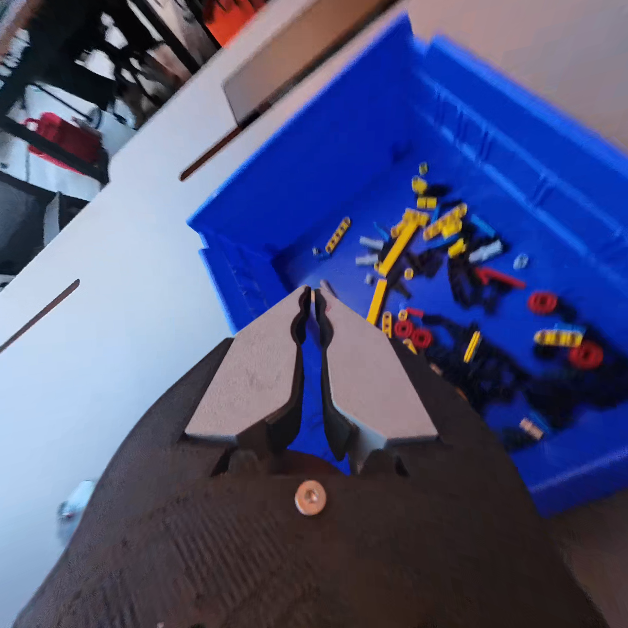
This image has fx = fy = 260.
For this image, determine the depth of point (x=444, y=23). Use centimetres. 26.9
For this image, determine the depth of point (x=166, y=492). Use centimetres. 5.4
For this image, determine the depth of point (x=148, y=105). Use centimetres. 184.5
